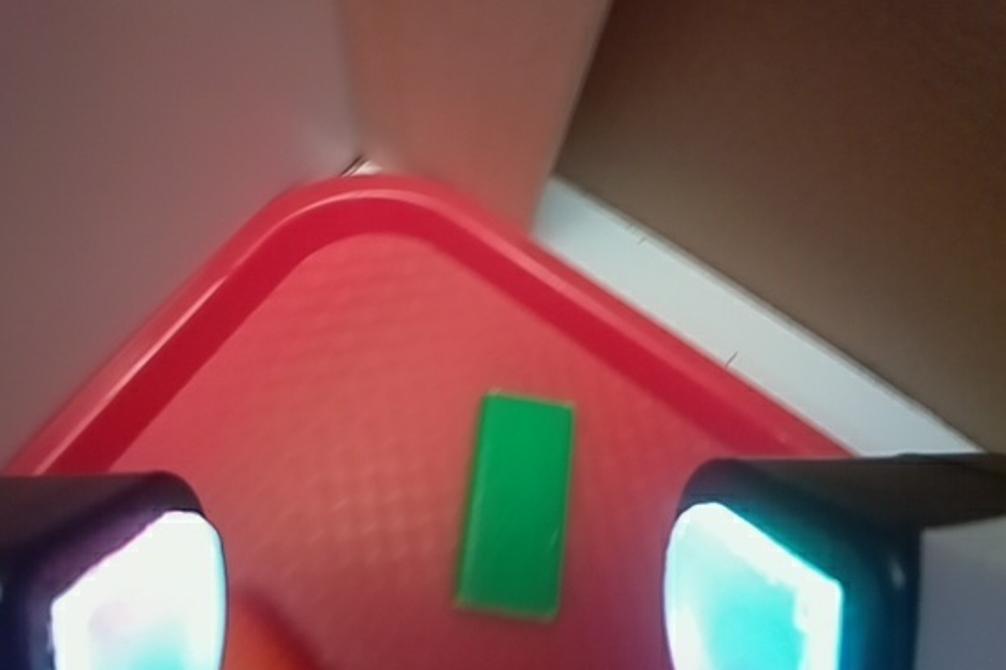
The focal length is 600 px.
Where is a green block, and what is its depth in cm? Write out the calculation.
Location: (520, 482)
Edges: (505, 613), (532, 399)
Size in pixels = √((532 − 505)² + (613 − 399)²) = 216 px
True size ≈ 6.1 cm
Depth = focal length × true size / size in pixels = 600 × 6.1 / 216 = 16.9 cm
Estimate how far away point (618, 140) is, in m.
0.20
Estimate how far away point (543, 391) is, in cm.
18.6
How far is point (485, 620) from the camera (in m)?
0.16
